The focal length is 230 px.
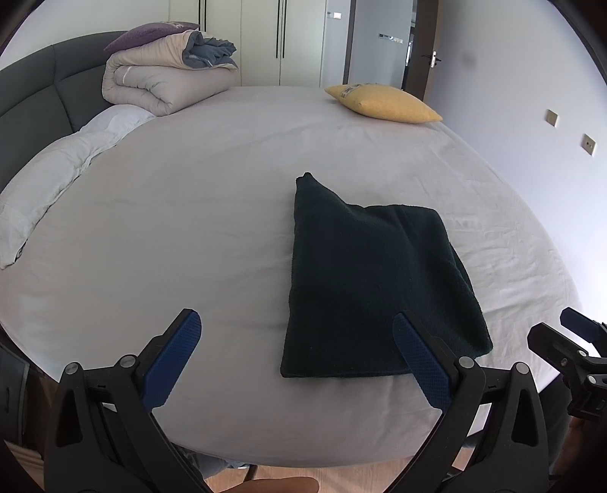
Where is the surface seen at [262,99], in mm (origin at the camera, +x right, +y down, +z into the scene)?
(-157, -727, 997)

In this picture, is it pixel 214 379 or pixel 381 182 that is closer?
pixel 214 379

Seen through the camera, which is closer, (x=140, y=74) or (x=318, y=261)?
(x=318, y=261)

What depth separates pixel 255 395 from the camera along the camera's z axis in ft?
0.67

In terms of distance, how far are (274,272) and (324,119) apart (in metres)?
0.70

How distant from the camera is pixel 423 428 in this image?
0.17 meters

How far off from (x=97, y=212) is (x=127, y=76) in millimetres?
833

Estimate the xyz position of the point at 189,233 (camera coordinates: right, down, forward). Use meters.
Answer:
(-0.175, -0.021, 0.364)

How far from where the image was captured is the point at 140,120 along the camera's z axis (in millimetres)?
801

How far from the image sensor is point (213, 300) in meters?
0.28

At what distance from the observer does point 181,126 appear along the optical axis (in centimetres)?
73.7

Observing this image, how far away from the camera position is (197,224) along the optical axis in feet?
1.24

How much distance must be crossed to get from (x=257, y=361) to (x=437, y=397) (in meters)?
0.21

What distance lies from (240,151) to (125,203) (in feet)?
1.03

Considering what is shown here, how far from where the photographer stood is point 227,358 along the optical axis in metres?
0.23

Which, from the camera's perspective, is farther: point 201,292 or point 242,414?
point 201,292

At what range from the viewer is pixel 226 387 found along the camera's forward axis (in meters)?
0.21

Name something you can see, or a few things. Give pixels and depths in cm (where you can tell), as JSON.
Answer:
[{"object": "dark headboard", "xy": [34, 102]}, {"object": "dark green knitted garment", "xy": [376, 288]}, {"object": "white pillow", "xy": [57, 178]}, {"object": "yellow cushion", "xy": [383, 102], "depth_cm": 69.9}, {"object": "folded beige duvet", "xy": [163, 80], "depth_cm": 73.2}]
